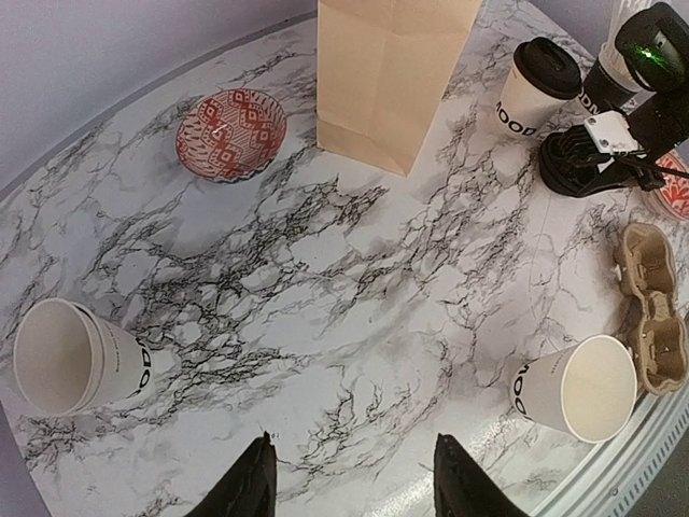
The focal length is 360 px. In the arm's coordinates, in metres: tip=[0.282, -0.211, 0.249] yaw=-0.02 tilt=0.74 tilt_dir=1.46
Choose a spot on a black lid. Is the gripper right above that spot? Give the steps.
Black lid: at (546, 65)
Where the gripper would land: (334, 402)
Error right in the image: about 0.225 m
Error up in the image: about 0.326 m
Image right, in the arm's axes = (cos(yaw), sin(yaw)) = (cos(-0.02), sin(-0.02)) = (1.000, -0.020)
Image up, in the arm's axes = (-sin(yaw), cos(yaw)) = (0.020, 1.000)
Move = error right * image right + error up * image up = 0.225 * (1.000, -0.020) + 0.326 * (0.020, 1.000) = (0.232, 0.322) m
New position = tip + move = (0.282, -0.211) + (0.232, 0.322) = (0.514, 0.111) m
Length of the move = sqrt(0.232^2 + 0.322^2) = 0.397 m
Lined up (within 0.02 m)? 0.397 >= 0.02, so no
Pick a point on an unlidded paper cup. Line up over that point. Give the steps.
Unlidded paper cup: at (577, 390)
Where the gripper would land: (334, 402)
Error right in the image: about 0.239 m
Error up in the image: about -0.007 m (as if seen from straight overhead; perspective puts the point's pixel above the landing spot)
Image right, in the arm's axes = (cos(yaw), sin(yaw)) = (cos(-0.02), sin(-0.02)) = (1.000, -0.020)
Image up, in the arm's axes = (-sin(yaw), cos(yaw)) = (0.020, 1.000)
Move = error right * image right + error up * image up = 0.239 * (1.000, -0.020) + (-0.007) * (0.020, 1.000) = (0.239, -0.012) m
New position = tip + move = (0.282, -0.211) + (0.239, -0.012) = (0.521, -0.223) m
Length of the move = sqrt(0.239^2 + (-0.012)^2) = 0.239 m
Lined up already (within 0.02 m)? 0.239 >= 0.02, so no
